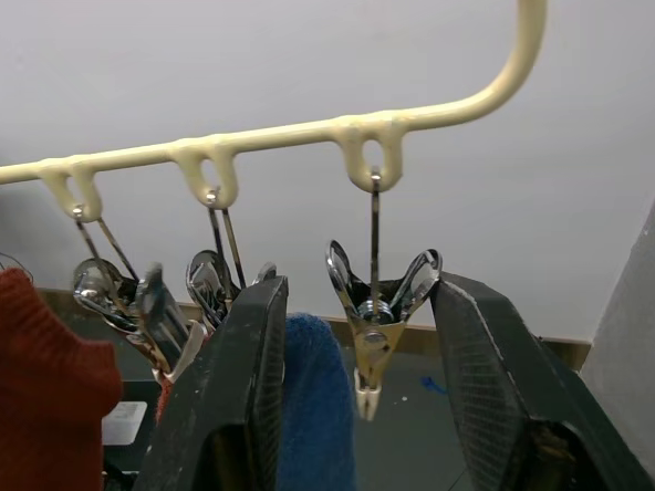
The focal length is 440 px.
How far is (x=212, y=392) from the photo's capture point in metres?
0.063

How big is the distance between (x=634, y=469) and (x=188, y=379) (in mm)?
63

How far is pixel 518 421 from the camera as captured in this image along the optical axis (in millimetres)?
61

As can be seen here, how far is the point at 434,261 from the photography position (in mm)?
116

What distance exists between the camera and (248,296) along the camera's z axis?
0.086m

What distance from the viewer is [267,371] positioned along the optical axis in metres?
0.070

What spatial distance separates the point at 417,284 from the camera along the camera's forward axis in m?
0.116

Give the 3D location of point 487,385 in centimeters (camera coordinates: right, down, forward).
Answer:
(2.6, 2.3, 7.1)

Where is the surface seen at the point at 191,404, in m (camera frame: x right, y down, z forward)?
(-0.020, 0.023, 0.062)

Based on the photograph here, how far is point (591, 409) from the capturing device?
2.43 inches

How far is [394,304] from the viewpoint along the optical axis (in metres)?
0.123

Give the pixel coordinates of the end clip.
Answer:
(374, 332)
